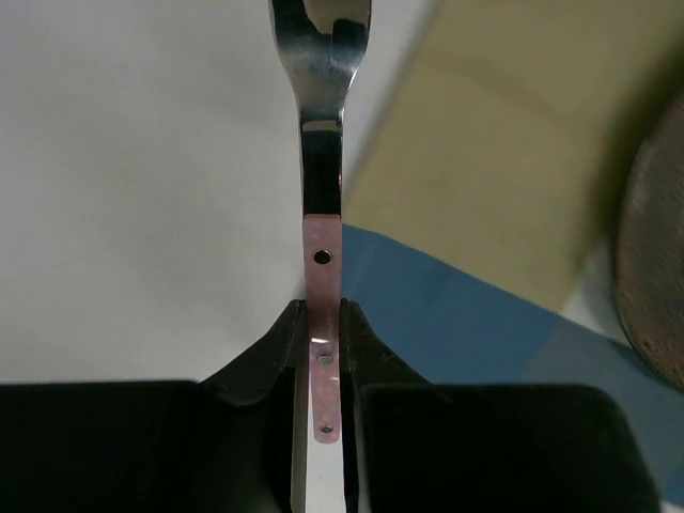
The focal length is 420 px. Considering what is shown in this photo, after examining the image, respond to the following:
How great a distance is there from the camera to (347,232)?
230 mm

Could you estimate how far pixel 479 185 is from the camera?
223 millimetres

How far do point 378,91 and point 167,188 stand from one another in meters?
0.123

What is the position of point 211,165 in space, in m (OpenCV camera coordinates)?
(-0.071, -0.052, 0.221)

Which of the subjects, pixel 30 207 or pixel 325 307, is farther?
pixel 30 207

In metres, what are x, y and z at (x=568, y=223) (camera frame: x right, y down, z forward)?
(0.124, -0.021, 0.230)

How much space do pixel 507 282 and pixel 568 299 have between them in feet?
0.129

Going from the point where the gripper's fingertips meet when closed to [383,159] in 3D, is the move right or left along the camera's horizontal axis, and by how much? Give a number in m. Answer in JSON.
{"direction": "right", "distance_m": 0.026}

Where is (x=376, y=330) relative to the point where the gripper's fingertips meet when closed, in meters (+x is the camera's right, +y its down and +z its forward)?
(0.025, 0.024, 0.100)

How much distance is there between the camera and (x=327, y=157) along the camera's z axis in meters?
0.112

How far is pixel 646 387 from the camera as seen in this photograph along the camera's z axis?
0.869 feet

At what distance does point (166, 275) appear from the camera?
0.241 metres

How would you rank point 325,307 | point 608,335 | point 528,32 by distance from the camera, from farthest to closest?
point 608,335 → point 528,32 → point 325,307

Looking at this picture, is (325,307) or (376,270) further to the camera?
(376,270)

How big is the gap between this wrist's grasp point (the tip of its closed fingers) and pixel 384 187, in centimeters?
9.6

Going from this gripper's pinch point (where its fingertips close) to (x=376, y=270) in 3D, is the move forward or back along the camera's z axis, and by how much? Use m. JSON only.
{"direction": "forward", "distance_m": 0.088}

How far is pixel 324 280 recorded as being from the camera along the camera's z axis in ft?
0.427

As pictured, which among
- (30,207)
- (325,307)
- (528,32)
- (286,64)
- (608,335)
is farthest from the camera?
(608,335)

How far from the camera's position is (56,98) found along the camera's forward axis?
0.210 metres

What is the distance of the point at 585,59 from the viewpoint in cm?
20.4

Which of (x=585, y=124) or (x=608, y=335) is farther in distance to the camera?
(x=608, y=335)

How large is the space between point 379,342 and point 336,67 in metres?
0.067

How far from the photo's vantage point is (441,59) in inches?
8.00

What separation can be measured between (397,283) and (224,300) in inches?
3.99

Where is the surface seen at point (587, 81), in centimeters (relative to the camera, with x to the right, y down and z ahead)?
(12.1, -9.1, 20.7)

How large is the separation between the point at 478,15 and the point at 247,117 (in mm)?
122

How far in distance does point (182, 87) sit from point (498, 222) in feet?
0.591
